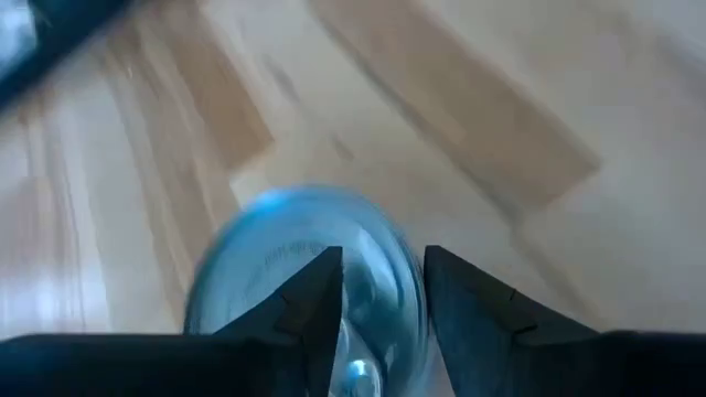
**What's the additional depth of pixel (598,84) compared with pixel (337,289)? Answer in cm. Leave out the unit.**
4.9

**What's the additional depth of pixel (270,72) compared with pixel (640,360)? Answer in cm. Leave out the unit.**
16.4

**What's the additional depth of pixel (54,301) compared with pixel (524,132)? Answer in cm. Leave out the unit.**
5.5

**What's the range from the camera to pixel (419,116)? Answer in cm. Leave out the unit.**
15.7

